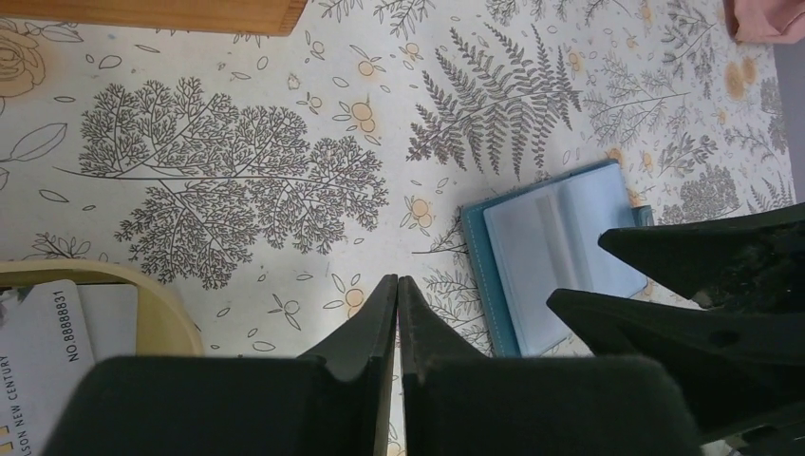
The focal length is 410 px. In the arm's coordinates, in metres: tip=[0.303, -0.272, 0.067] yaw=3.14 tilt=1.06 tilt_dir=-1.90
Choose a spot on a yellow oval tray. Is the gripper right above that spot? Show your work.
Yellow oval tray: pixel (169, 337)
Spot straight below the gripper: (339, 281)
Gap right in the picture: about -0.073 m
Gap up in the picture: about -0.020 m
Picture right, in the arm's axes = (cos(yaw), sin(yaw)) = (cos(3.14), sin(3.14)) = (-1.000, 0.002)
Picture up, in the arm's axes = (-sin(yaw), cos(yaw)) = (-0.002, -1.000)
Move = gap right * picture right + gap up * picture up = -0.073 * (-1.000, 0.002) + (-0.020) * (-0.002, -1.000) = (0.073, 0.020) m
Target = tip + move = (0.303, -0.272) + (0.073, 0.020) = (0.376, -0.252) m
Distance to move = sqrt(0.073^2 + 0.020^2) = 0.076 m
Lined up (within 0.02 m)? 0.076 >= 0.02, so no
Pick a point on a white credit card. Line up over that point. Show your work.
White credit card: pixel (46, 351)
Spot straight below the gripper: (339, 281)
Gap right in the picture: about -0.111 m
Gap up in the picture: about -0.024 m
Picture right, in the arm's axes = (cos(yaw), sin(yaw)) = (cos(3.14), sin(3.14)) = (-1.000, 0.002)
Picture up, in the arm's axes = (-sin(yaw), cos(yaw)) = (-0.002, -1.000)
Move = gap right * picture right + gap up * picture up = -0.111 * (-1.000, 0.002) + (-0.024) * (-0.002, -1.000) = (0.111, 0.024) m
Target = tip + move = (0.303, -0.272) + (0.111, 0.024) = (0.414, -0.248) m
Distance to move = sqrt(0.111^2 + 0.024^2) = 0.114 m
Lined up before the move (within 0.02 m)? 0.114 >= 0.02, so no
